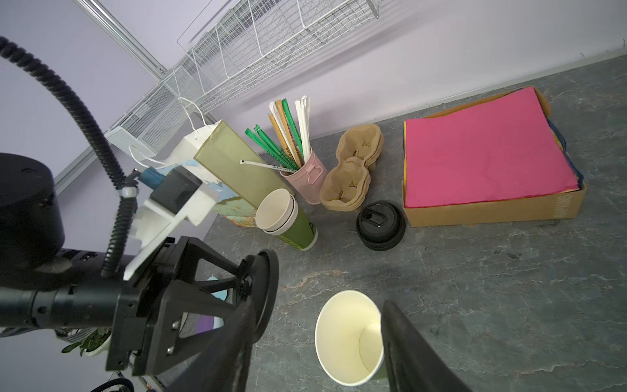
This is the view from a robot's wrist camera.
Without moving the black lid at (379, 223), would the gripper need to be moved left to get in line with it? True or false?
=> false
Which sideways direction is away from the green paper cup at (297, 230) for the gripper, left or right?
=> right
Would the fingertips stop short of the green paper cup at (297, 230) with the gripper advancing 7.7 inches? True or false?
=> true
